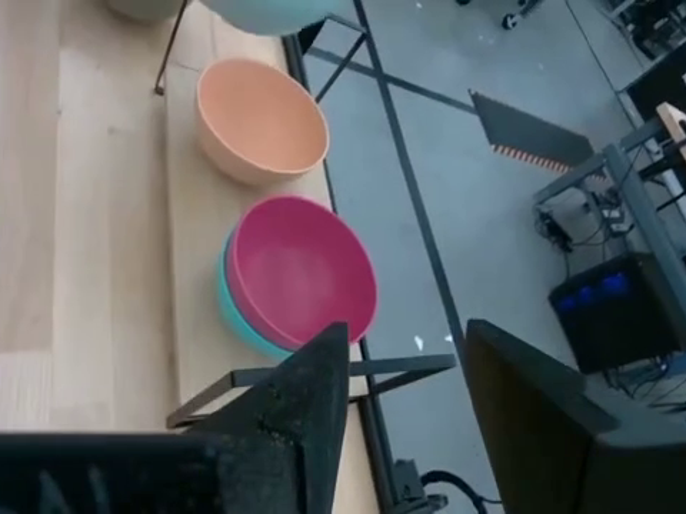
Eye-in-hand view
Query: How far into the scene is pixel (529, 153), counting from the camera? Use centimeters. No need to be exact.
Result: 301 cm.
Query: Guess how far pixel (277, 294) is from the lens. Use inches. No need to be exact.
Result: 17 in.
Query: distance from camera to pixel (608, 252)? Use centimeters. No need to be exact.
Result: 257 cm.
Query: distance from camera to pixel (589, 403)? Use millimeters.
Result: 64 mm.
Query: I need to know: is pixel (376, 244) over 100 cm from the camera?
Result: Yes.
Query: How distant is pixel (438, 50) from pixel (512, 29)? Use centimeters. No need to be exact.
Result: 134 cm.
